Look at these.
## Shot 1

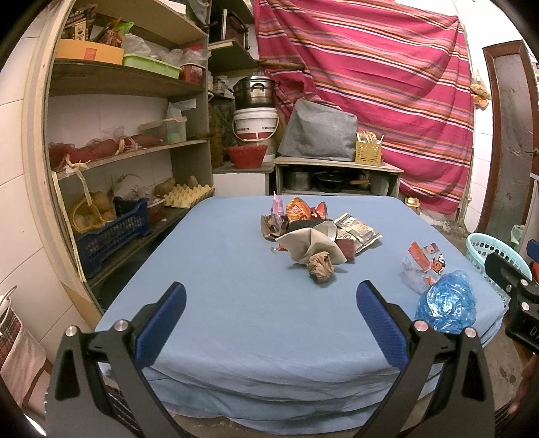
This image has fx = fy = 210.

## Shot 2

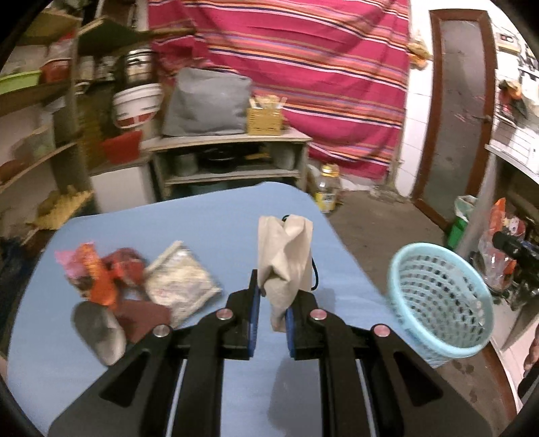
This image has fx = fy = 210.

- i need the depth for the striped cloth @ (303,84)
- 109.6 cm
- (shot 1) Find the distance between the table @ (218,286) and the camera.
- 32.1 cm
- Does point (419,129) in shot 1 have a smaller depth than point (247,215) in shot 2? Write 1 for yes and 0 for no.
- 0
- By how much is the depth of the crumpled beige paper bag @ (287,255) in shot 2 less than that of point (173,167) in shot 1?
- 102.0 cm
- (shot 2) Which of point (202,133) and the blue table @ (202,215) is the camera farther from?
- Point (202,133)
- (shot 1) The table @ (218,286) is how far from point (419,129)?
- 171.9 cm
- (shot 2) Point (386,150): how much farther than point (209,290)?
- 120.1 cm
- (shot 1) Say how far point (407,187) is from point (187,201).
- 156.2 cm
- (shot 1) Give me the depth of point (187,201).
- 90.4 cm
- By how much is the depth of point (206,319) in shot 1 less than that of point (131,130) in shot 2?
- 60.6 cm
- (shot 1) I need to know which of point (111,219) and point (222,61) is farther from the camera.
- Point (222,61)
